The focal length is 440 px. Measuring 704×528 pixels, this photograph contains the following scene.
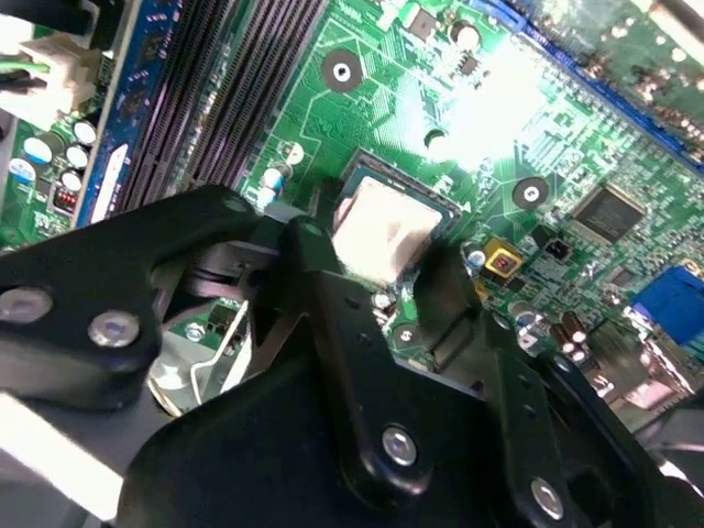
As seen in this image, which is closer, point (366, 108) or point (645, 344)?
point (366, 108)

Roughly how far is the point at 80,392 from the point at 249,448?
0.082 ft

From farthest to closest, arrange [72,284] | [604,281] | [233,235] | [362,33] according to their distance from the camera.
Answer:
[604,281] → [362,33] → [233,235] → [72,284]

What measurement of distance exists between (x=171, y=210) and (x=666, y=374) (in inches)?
6.96

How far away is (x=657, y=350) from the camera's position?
0.17m

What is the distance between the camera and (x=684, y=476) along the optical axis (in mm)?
130

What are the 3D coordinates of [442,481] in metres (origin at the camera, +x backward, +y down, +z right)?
(-0.069, 0.035, 0.015)

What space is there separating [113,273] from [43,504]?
0.668 ft

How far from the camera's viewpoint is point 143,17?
3.70 inches

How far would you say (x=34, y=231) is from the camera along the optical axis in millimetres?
157

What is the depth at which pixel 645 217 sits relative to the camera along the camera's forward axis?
15.4cm

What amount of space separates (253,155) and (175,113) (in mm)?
26

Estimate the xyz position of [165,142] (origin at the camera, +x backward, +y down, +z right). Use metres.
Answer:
(-0.134, -0.037, -0.057)

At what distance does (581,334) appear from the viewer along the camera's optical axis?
6.68 inches

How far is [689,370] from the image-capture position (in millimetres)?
156

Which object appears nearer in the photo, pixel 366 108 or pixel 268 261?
pixel 268 261

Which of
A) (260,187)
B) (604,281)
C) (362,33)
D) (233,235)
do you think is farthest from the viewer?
(604,281)

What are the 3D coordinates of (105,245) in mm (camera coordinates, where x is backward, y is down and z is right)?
(-77, -3, -44)

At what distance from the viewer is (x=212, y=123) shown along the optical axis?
5.27 inches

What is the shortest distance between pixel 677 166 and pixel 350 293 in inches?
5.01

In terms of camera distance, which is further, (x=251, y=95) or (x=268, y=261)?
(x=251, y=95)

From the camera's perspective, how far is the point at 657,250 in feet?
0.53

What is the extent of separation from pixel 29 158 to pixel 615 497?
18.1cm
